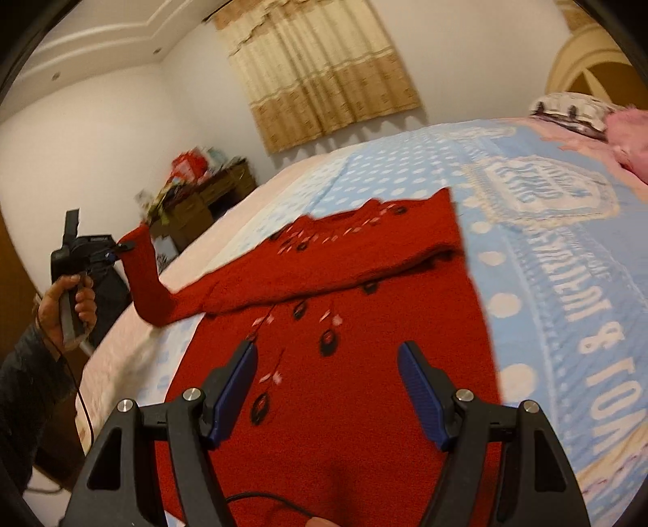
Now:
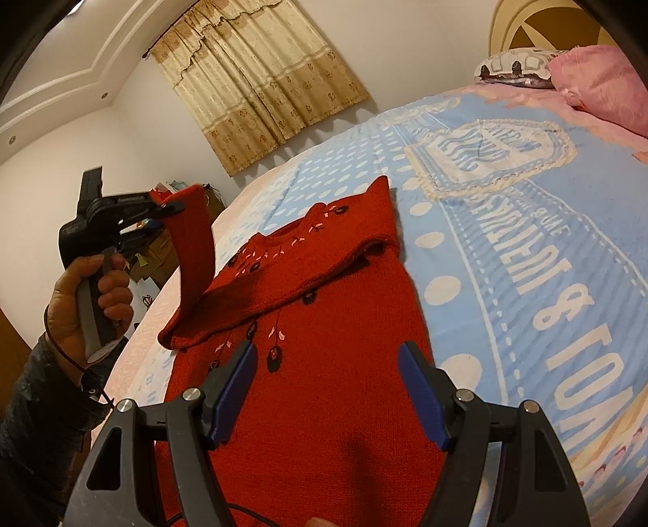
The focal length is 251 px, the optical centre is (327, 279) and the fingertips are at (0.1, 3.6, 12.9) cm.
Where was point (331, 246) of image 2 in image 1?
[391, 243]
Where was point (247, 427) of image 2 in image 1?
[291, 408]
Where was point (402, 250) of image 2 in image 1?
[466, 262]
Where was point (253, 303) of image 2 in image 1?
[300, 283]
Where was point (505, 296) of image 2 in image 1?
[558, 321]
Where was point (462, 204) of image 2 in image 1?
[520, 232]
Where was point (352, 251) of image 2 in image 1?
[418, 252]
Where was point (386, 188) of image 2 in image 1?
[449, 200]
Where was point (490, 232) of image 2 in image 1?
[546, 263]
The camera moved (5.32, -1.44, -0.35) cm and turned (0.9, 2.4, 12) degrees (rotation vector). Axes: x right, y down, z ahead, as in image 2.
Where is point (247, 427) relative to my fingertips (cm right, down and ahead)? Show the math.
In image 1: (291, 408)
Lens distortion: too large to triangulate
Estimated depth ≈ 17.9 cm
Right of the camera ≈ -6.8 cm
Down from the camera ≈ 12.6 cm
From the fingertips = (right, down, depth) − fingertips = (-6.8, 12.6, 17.9) − (0.1, 3.6, 12.9) = (-6.9, 9.0, 5.0) cm
Is that point where the fingertips would close? no
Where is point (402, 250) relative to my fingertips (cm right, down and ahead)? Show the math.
In image 1: (466, 262)
Lens distortion: too large to triangulate
Estimated depth ≈ 24.3 cm
Right of the camera ≈ 7.6 cm
Down from the camera ≈ -2.9 cm
From the fingertips = (right, down, depth) − fingertips = (7.6, -2.9, 24.3) − (0.1, 3.6, 12.9) = (7.5, -6.5, 11.4) cm
Is that point where the fingertips would close? no
